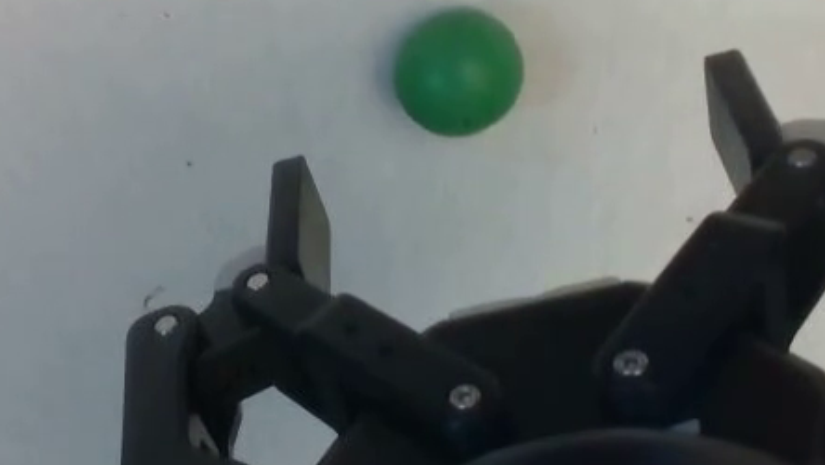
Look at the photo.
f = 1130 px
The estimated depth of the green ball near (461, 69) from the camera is 370mm.
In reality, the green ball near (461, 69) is 43mm wide.
